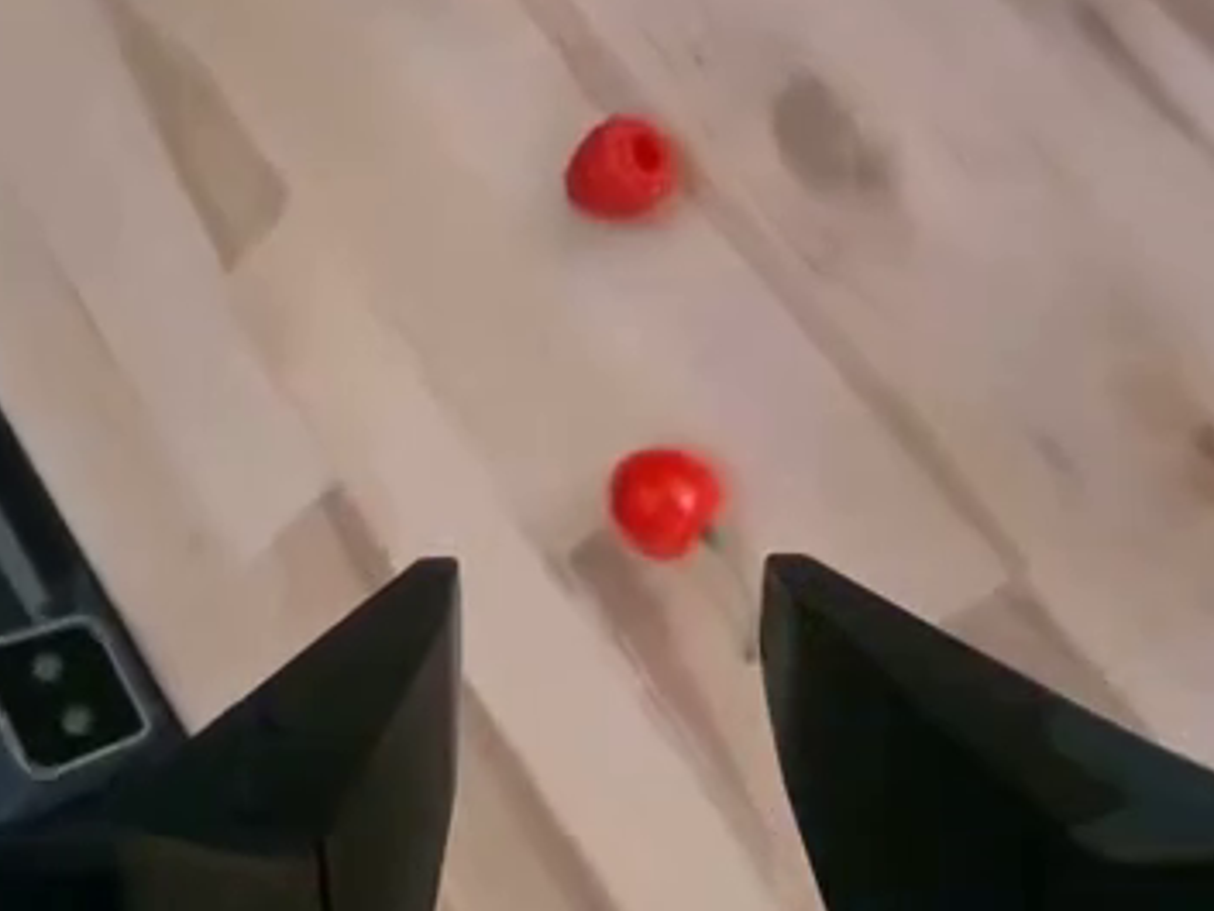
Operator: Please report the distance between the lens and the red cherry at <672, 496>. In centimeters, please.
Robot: Roughly 25.0 cm.
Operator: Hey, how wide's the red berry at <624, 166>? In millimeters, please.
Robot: That'd be about 25 mm.
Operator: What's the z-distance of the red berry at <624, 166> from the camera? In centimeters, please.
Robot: I'd say 25.0 cm.
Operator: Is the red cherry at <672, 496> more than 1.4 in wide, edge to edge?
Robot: Nope
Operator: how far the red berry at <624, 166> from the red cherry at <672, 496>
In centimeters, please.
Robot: Approximately 7.5 cm.
